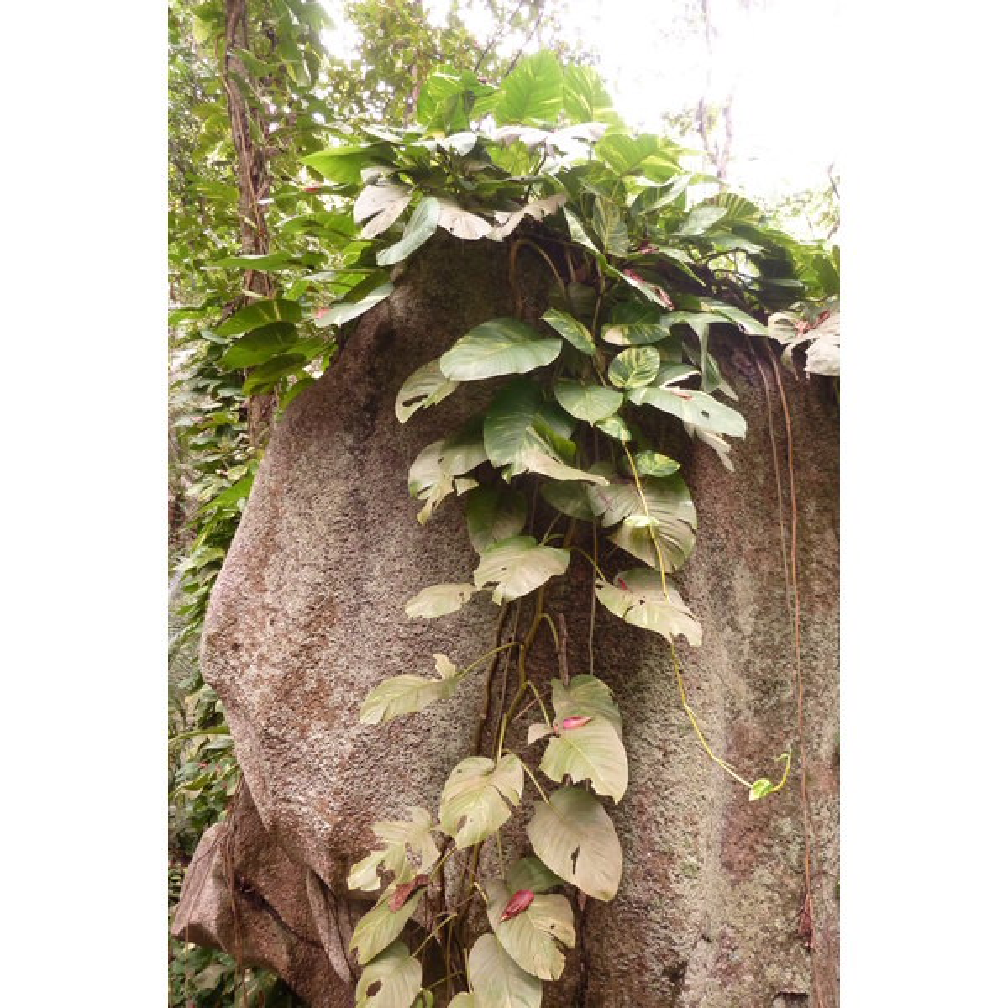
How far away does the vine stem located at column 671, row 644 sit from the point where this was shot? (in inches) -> 64.6 in.
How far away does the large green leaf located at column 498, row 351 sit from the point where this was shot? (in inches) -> 67.2 in.
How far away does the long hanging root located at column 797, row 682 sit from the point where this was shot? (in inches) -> 80.6 in.
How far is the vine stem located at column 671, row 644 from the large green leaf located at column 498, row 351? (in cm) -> 77.1 cm.
